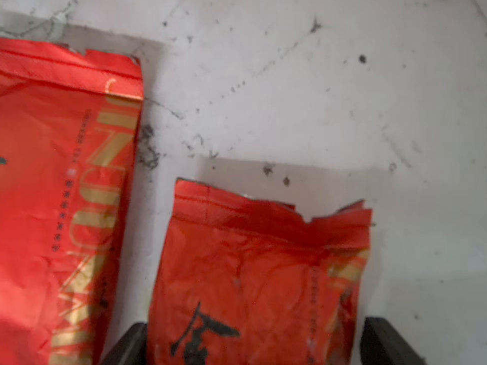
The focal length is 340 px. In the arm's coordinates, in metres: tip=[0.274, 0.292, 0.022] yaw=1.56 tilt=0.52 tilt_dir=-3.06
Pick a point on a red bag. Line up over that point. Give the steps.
Red bag: at (251, 327)
Going straight down, the gripper lands at: (257, 338)
Gap right in the image ≈ 0.000 m
Gap up in the image ≈ 0.011 m
Image right, in the arm's axes = (cos(yaw), sin(yaw)) = (cos(1.56), sin(1.56)) = (0.011, 1.000)
Image up, in the arm's axes = (-sin(yaw), cos(yaw)) = (-1.000, 0.011)
Move = gap right × image right + gap up × image up = 0.000 × (0.011, 1.000) + 0.011 × (-1.000, 0.011) = (-0.011, 0.000) m
New position = tip + move = (0.274, 0.292) + (-0.011, 0.000) = (0.263, 0.292) m
Length of the move = √((-0.011)² + 0.000²) = 0.011 m
Already lined up (within 0.02 m)? 0.011 < 0.02, so yes
